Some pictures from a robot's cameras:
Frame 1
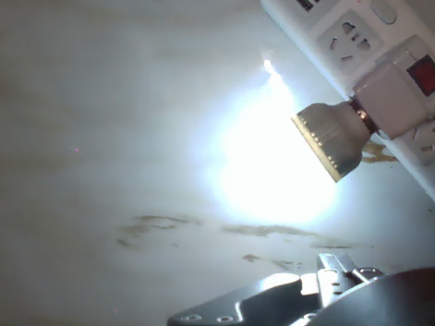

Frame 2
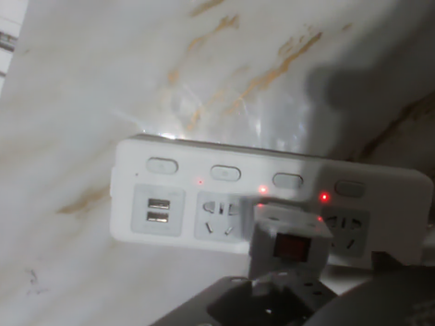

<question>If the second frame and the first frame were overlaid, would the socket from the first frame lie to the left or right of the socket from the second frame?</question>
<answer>Right.</answer>
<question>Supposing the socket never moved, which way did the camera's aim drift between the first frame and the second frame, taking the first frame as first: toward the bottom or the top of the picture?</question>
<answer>The top.</answer>
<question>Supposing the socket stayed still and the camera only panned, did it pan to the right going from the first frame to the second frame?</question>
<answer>Yes.</answer>
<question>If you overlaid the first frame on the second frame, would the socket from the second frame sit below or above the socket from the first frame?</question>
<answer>Below.</answer>
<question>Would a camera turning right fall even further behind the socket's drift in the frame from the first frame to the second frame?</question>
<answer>Yes.</answer>
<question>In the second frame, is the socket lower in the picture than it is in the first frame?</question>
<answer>Yes.</answer>
